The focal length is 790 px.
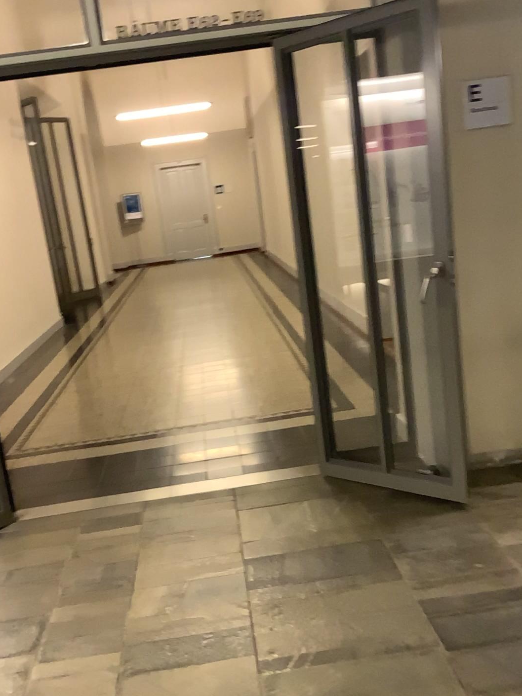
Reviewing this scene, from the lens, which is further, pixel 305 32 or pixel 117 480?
pixel 117 480

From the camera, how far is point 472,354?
12.6 ft

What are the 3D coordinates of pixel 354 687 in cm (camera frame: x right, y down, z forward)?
(28, 101, 232)

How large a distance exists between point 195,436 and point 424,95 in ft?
7.88

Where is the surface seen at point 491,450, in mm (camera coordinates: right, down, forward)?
(1145, 513, 3937)

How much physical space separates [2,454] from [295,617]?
233 cm

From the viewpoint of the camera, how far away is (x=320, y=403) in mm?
3992

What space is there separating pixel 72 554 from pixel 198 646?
3.45 feet

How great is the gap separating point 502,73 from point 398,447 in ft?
5.81

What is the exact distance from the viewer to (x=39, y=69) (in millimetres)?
3681

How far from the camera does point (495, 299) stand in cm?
380

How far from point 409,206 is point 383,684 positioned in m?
2.26

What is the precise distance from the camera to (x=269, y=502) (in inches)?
149

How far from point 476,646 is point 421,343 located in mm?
1390

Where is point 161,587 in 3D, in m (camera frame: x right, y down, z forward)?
(-0.39, 0.94, 3.06)

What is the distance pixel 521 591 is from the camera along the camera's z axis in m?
2.73

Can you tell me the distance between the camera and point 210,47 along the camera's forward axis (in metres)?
3.75

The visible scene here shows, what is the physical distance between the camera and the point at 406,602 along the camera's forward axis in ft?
9.00

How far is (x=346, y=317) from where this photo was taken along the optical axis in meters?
4.63
